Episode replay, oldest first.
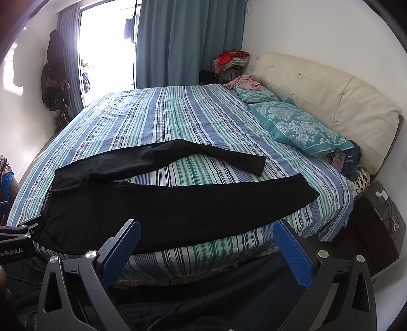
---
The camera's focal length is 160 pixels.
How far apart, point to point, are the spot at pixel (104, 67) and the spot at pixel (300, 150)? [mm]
~3617 mm
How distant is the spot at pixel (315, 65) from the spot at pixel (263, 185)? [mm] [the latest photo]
~1121 mm
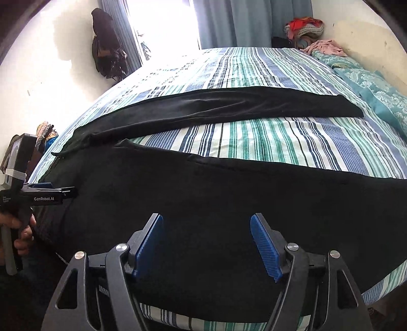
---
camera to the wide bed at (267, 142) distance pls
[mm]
~218 mm
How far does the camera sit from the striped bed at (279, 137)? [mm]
~222 mm
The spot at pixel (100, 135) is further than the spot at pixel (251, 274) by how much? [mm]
~164 mm
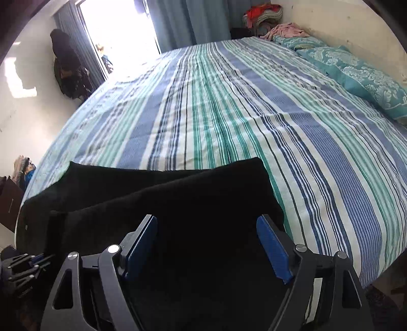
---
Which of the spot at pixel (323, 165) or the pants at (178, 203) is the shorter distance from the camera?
the pants at (178, 203)
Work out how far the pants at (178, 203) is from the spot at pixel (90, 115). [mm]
~653 mm
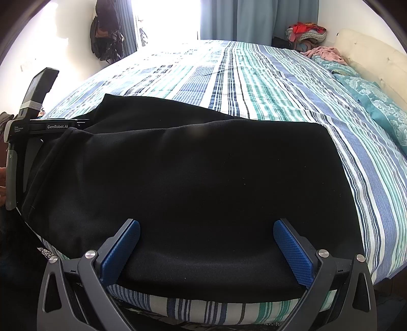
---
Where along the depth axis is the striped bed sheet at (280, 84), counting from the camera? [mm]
~360 mm
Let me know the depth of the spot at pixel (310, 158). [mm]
~121 mm
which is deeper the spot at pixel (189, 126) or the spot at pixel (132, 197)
the spot at pixel (189, 126)
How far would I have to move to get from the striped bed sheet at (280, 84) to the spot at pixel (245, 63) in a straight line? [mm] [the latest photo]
~230 mm
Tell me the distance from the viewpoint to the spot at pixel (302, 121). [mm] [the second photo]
~252 mm
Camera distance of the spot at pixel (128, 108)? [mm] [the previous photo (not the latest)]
~421 mm
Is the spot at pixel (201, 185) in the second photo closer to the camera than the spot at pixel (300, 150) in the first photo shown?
yes
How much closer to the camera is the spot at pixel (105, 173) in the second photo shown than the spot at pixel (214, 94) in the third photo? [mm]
157 mm
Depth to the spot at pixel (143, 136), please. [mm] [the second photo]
~278 mm
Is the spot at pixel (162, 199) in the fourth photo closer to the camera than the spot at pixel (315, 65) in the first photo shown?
yes
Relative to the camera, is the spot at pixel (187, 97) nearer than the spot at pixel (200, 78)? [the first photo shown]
yes
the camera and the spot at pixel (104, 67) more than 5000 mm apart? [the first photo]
no
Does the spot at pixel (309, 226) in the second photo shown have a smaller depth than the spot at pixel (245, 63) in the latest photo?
yes
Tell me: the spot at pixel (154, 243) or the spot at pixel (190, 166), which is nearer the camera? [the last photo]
the spot at pixel (154, 243)
